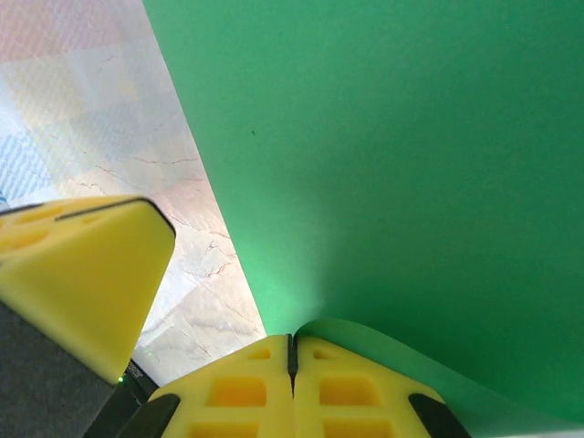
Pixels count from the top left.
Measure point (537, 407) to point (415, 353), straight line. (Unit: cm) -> 2.2
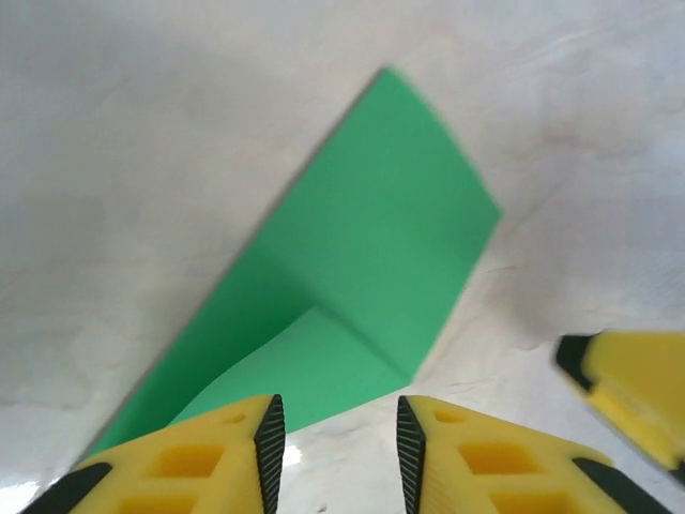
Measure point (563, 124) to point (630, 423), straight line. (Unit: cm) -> 17.4
